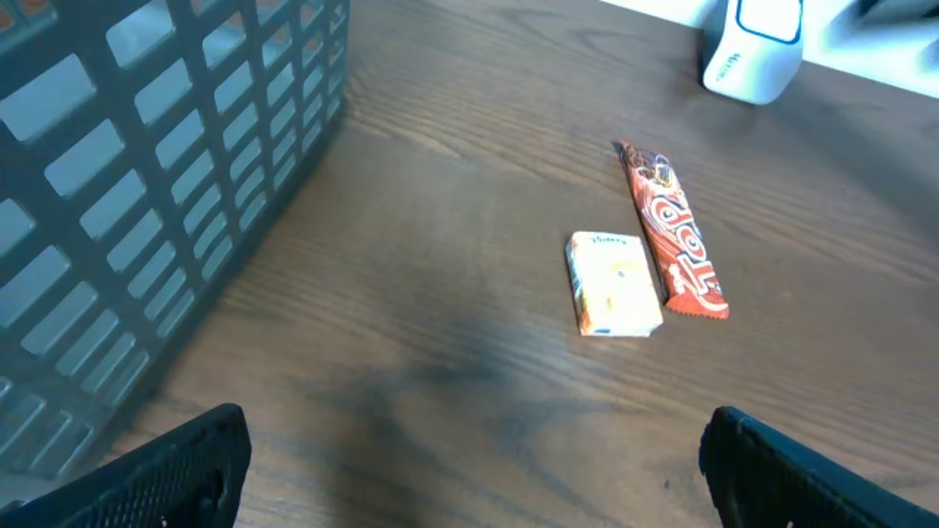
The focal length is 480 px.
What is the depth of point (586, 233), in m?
0.348
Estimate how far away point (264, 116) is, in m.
0.239
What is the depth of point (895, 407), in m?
0.348
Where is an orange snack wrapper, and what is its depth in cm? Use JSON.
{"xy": [685, 269], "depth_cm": 35.8}
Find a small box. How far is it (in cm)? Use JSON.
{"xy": [611, 279], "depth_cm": 32.6}
